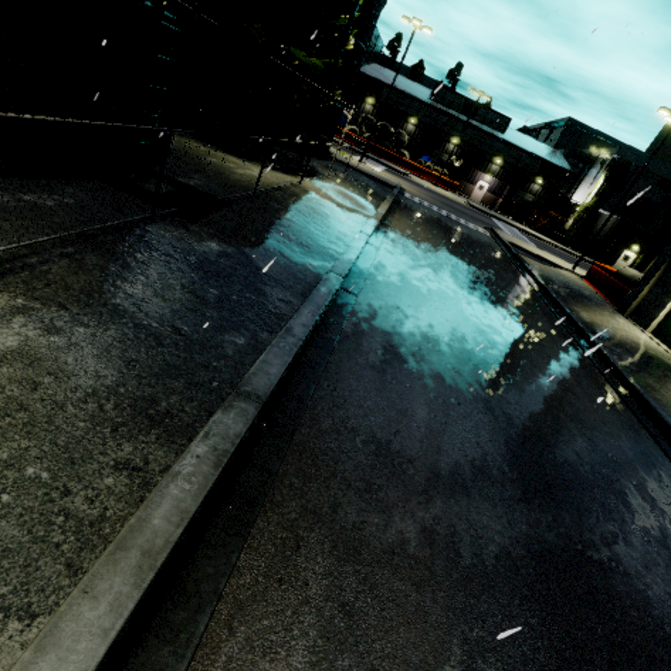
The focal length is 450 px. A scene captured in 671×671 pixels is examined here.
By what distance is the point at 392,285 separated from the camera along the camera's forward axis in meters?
11.0

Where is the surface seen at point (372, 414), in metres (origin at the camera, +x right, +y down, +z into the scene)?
(0.45, 1.00, 5.58)

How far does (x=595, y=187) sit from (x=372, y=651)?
5921 cm

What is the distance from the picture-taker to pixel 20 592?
2.57 meters

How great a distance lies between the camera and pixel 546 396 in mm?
8710

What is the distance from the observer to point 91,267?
5.76m

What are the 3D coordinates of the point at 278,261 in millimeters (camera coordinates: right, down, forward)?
(-1183, -1497, 9491)

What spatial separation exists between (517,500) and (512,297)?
1188cm

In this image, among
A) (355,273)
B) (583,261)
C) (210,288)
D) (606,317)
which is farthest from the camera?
(583,261)

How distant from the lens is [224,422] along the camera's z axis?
3916 millimetres

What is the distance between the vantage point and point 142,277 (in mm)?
6256

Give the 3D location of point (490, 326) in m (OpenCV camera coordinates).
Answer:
(3.82, -0.18, 11.39)

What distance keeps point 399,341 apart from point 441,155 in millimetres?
59894

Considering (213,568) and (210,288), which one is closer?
(213,568)

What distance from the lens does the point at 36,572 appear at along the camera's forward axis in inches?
106

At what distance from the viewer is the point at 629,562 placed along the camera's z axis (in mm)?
5057

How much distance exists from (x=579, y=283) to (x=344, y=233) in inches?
765

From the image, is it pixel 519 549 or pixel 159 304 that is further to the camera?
pixel 159 304

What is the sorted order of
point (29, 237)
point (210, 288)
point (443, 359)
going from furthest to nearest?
point (443, 359) → point (210, 288) → point (29, 237)

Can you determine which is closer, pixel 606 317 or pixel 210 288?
pixel 210 288

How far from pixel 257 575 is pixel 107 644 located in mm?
1139

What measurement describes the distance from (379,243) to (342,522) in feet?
37.5

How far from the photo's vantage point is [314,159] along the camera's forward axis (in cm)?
2656
